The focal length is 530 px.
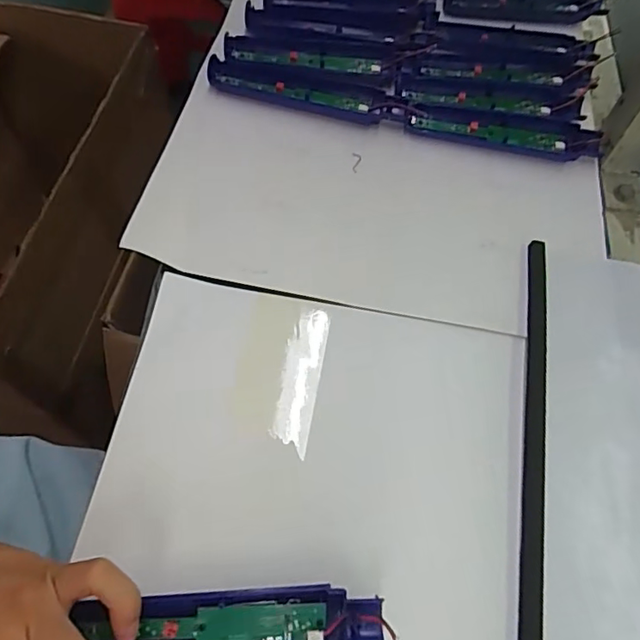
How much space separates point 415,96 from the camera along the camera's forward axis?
49.2cm

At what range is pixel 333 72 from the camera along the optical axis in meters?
0.49

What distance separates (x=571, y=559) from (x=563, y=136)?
35.4cm

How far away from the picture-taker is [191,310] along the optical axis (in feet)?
1.25

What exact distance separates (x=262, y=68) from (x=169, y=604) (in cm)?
43.1

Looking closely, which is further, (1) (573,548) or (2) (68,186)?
(2) (68,186)

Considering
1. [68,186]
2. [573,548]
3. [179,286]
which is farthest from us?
[68,186]

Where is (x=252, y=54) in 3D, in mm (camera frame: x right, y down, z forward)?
(-62, -244, 497)

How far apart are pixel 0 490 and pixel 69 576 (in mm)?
225

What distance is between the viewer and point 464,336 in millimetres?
387

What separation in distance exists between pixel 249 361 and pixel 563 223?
278 mm

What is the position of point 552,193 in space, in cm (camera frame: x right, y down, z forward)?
(19.8, -10.7, 44.8)

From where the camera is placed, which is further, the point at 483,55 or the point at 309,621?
the point at 483,55

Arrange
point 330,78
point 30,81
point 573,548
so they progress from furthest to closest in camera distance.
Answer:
point 30,81, point 330,78, point 573,548

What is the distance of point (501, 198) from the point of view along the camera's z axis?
44.6 cm

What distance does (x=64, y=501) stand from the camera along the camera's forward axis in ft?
1.47

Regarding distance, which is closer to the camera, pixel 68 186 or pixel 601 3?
pixel 601 3

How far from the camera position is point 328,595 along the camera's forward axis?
0.943ft

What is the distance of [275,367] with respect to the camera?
376mm

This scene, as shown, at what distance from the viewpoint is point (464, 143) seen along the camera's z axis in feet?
1.56

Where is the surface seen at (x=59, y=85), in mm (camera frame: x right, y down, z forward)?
(-475, -428, 1000)

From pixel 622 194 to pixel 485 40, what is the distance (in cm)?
21.3

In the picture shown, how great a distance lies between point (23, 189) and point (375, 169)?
3.071 feet
